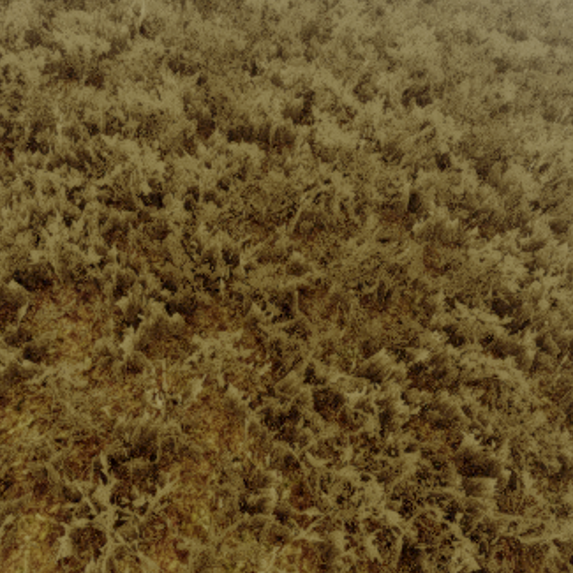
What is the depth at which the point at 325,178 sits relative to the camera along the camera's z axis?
5.17 meters

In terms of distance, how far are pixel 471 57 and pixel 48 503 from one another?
22.2 feet

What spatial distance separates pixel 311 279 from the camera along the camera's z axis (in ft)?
16.3

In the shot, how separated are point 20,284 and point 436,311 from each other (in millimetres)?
3382

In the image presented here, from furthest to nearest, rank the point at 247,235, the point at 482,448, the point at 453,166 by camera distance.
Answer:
the point at 453,166, the point at 247,235, the point at 482,448

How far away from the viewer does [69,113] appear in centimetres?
495

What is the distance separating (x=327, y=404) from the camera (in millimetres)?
4441

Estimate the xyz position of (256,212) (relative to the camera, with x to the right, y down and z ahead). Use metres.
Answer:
(-0.27, -0.70, 5.09)

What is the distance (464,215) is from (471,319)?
124 cm

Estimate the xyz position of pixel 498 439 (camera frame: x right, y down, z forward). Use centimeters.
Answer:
(158, 110, 446)

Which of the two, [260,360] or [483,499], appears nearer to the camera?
[483,499]

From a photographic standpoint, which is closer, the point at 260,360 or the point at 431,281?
the point at 260,360

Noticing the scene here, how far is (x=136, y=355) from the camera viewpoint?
415cm

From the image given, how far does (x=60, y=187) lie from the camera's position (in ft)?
15.0

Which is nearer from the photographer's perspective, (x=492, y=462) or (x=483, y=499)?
(x=483, y=499)

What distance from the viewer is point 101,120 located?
4820 millimetres

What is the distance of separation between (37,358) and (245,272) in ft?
5.52

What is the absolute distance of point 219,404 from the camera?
4258 millimetres

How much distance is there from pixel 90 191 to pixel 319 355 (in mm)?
2267

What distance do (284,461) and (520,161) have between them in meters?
4.11

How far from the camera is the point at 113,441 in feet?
13.0

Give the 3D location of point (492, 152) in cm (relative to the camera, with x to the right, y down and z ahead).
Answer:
(225, -148, 599)

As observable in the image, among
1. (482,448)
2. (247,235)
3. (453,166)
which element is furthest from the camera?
(453,166)
